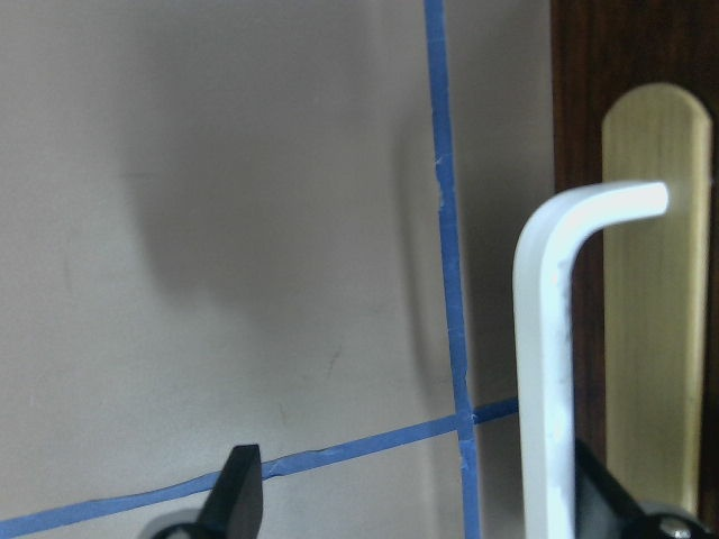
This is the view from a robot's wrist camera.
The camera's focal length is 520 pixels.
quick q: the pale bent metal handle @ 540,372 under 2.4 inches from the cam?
No
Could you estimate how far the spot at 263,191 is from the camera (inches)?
About 9.6 inches
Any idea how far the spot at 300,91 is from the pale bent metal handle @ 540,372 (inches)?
About 6.6 inches
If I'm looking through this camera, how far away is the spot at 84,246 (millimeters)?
About 229 millimeters
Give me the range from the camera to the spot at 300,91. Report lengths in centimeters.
About 24.1 centimeters
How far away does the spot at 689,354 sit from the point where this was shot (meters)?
About 0.145 meters
